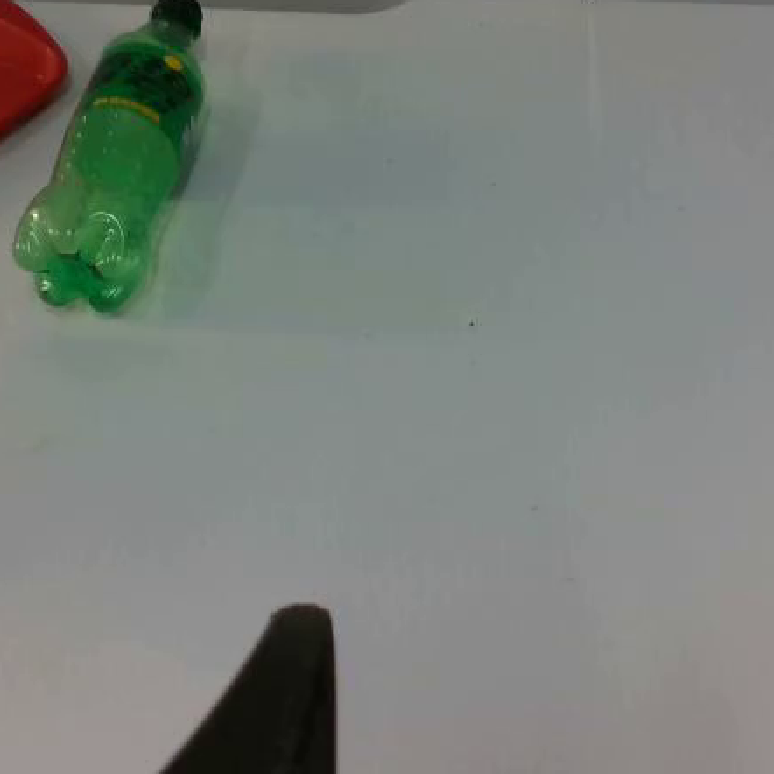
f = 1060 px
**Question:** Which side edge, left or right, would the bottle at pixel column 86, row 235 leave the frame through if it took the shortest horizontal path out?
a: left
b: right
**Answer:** a

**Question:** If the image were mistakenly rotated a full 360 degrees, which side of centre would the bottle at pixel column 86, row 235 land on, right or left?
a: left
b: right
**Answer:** a

